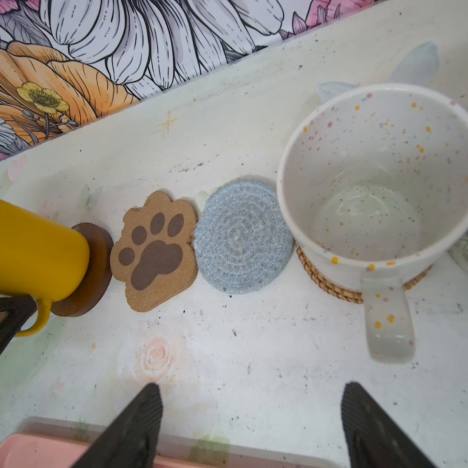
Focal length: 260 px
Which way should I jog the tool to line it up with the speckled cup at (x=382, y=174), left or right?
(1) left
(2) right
2
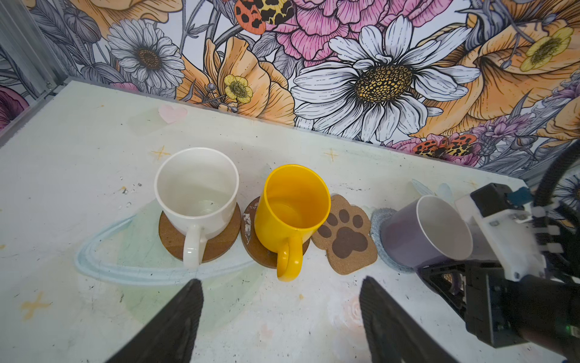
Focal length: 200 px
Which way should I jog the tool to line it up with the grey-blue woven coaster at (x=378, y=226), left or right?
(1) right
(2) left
1
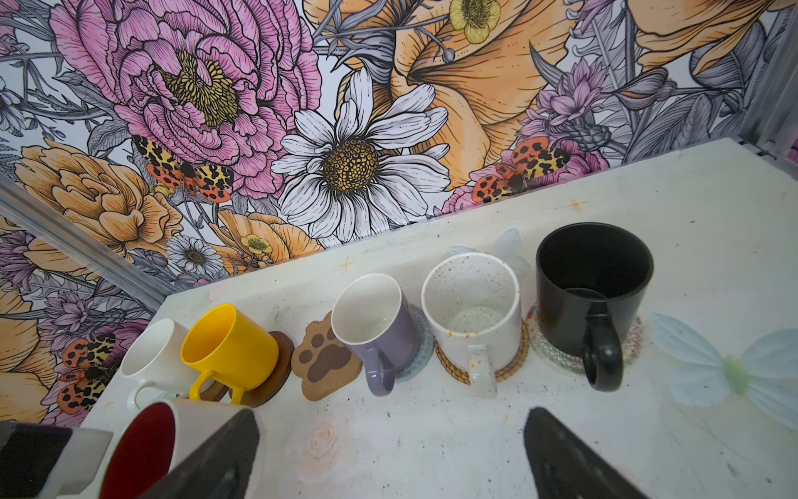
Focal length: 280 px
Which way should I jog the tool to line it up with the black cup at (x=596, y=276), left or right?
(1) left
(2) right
2
